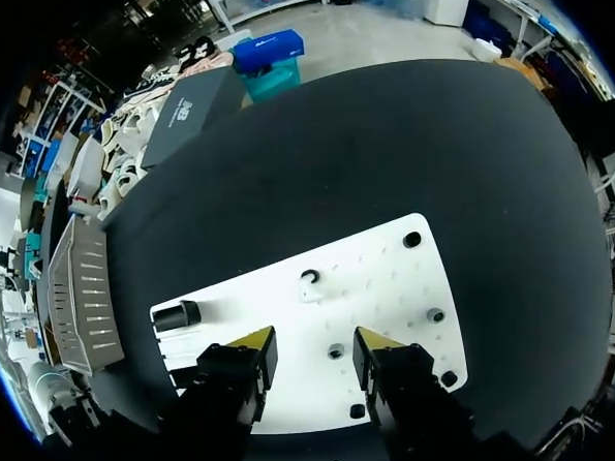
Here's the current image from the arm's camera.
How far away from the viewer does the point at (463, 156) sit?
~162 millimetres.
The point at (320, 245) — depth?
~174 millimetres.
Between the point at (391, 109) and the point at (410, 228), which is at greater depth?
The point at (391, 109).
